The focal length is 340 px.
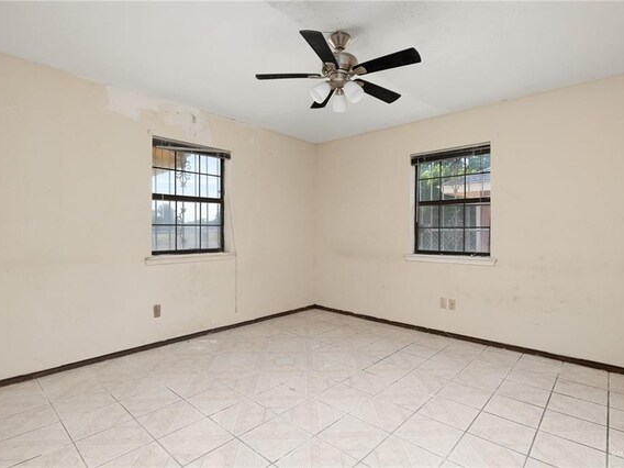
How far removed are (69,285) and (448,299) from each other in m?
3.72

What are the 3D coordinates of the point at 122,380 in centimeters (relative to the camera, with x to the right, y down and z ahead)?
(-149, 116, 275)

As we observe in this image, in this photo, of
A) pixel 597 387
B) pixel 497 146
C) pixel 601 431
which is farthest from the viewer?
pixel 497 146

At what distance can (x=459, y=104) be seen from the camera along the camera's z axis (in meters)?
3.52

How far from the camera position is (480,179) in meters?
3.67

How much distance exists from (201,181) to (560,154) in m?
3.71

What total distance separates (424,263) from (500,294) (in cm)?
87

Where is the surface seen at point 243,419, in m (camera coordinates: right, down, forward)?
(-0.43, 1.17, 2.18)

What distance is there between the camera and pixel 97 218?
314cm

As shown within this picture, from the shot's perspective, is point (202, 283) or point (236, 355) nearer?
point (236, 355)

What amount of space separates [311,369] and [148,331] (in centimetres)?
172

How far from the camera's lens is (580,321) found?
2976mm

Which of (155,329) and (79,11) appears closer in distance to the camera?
(79,11)

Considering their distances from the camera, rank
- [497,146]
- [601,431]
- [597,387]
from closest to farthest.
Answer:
1. [601,431]
2. [597,387]
3. [497,146]

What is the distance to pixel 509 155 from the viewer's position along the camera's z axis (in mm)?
3373

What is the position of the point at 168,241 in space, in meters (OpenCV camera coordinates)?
(-1.56, 0.08, 3.78)

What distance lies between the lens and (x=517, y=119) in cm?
330

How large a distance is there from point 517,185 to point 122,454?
377 cm

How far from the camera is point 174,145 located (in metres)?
3.73

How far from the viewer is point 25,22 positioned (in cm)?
227

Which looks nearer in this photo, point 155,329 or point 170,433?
point 170,433

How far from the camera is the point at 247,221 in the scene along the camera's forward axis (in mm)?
4369

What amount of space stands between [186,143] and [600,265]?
13.7 ft
